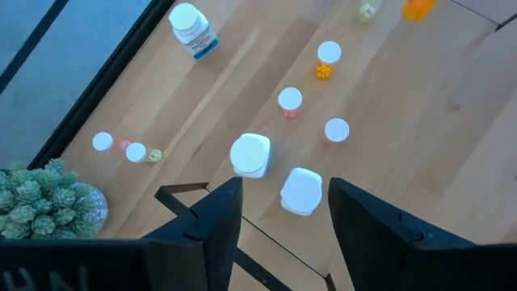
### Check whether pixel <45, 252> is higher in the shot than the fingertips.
No.

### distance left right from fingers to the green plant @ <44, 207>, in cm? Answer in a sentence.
For the fingers to line up with the green plant @ <44, 207>, the hand should shift 27.1 cm to the left.

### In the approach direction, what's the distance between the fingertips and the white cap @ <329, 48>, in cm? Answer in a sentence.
The white cap @ <329, 48> lies ahead of the gripper tips, along the gripper axis, by 22.7 cm.

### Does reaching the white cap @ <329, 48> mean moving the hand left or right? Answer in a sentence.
Horizontally, the white cap @ <329, 48> is offset from the gripper to the right.

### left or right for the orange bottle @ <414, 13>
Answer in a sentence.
The orange bottle @ <414, 13> lies to the gripper's right.

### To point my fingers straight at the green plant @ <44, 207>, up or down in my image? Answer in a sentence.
In the wrist camera image, pointing straight at the green plant @ <44, 207> requires the gripper to move down.

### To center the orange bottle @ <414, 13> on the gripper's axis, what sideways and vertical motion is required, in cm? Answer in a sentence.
To center the orange bottle @ <414, 13> on the tool axis, the gripper moves 12.5 cm to the right and 8.9 cm up.

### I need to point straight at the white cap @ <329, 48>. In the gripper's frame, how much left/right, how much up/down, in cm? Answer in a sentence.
The sideways and vertical offset from the gripper's axis to the white cap @ <329, 48> is 6.8 cm to the right and 6.0 cm up.

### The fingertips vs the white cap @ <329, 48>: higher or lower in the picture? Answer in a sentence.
The fingertips are lower in the picture.

